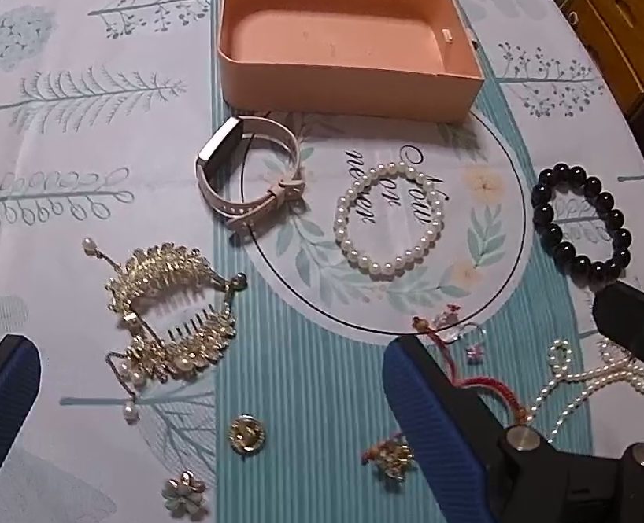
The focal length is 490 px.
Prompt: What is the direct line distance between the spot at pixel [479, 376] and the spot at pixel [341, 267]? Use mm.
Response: Approx. 105 millimeters.

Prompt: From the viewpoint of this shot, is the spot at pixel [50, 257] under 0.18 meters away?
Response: No.

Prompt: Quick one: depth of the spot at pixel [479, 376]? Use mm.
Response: Approx. 267 millimeters.

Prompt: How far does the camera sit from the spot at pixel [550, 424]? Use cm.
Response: Approx. 26.6 centimeters.

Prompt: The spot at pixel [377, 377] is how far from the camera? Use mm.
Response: Approx. 264 millimeters.

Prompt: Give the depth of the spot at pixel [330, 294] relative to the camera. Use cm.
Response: Approx. 27.8 centimeters.

